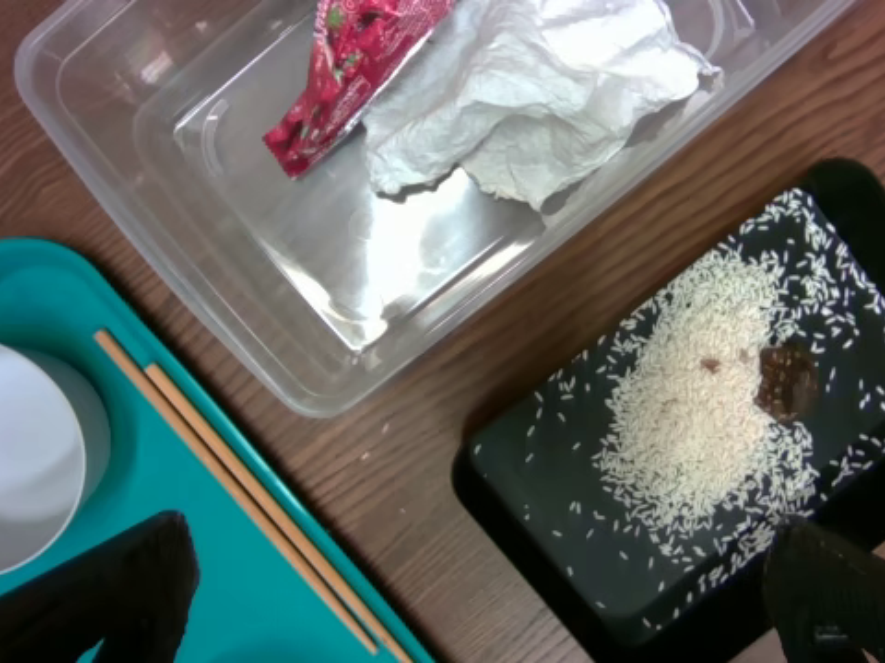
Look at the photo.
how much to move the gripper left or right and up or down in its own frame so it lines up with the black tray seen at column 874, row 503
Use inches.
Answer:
9.2 inches right, 6.6 inches down.
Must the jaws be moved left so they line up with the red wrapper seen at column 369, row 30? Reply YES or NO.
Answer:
YES.
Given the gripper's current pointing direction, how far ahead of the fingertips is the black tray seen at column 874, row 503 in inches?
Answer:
8.1 inches.
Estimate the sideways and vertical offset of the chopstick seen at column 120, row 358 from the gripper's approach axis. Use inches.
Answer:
7.8 inches left, 3.1 inches down.
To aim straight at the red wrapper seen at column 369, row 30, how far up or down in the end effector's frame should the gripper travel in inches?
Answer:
3.3 inches up.
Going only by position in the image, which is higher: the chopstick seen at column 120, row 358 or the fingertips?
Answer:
The chopstick seen at column 120, row 358.
